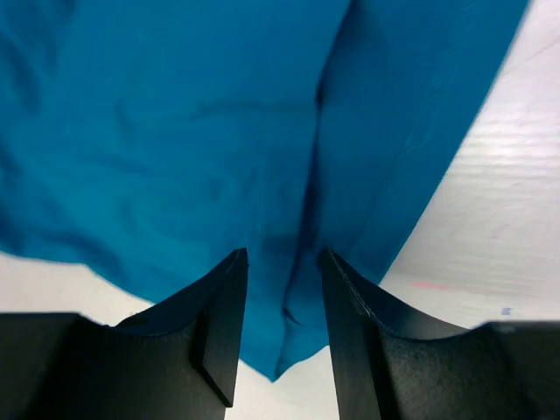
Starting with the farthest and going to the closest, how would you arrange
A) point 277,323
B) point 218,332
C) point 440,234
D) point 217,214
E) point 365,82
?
point 277,323, point 217,214, point 440,234, point 365,82, point 218,332

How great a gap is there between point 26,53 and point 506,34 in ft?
0.619

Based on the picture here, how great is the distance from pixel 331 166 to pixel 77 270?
0.605ft

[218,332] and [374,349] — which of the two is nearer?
[374,349]

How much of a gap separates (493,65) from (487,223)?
57 mm

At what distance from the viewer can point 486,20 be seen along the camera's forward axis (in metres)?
0.097

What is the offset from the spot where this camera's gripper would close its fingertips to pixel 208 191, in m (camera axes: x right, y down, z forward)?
(-0.034, -0.029, 0.004)

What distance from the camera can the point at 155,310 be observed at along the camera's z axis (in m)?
0.083

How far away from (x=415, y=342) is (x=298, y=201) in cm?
10.0

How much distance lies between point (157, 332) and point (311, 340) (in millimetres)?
134

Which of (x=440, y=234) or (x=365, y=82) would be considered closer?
(x=365, y=82)

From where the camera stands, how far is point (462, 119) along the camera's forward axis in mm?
113

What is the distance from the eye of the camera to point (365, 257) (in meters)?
0.147

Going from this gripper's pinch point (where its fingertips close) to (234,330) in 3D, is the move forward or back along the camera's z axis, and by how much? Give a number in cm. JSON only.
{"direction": "back", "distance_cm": 3.9}

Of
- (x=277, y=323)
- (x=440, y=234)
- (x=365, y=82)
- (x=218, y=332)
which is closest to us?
(x=218, y=332)

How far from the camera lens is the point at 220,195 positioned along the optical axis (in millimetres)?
153

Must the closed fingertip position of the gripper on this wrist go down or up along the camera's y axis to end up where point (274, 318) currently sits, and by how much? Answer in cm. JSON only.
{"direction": "down", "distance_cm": 3.6}

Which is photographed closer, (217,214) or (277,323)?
(217,214)

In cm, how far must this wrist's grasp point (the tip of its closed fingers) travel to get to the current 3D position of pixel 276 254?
0.8

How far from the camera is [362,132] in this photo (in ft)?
0.397

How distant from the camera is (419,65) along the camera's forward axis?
0.106m

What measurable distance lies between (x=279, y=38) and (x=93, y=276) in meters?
0.187

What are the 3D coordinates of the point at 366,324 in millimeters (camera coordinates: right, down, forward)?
(16, 22, 70)

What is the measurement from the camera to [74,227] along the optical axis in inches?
7.54

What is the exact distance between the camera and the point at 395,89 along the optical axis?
0.111 m

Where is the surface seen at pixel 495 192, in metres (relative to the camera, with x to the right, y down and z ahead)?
(0.076, -0.008, 0.123)

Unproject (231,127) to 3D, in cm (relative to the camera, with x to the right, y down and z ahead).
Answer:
(-2.2, -3.4, 13.4)
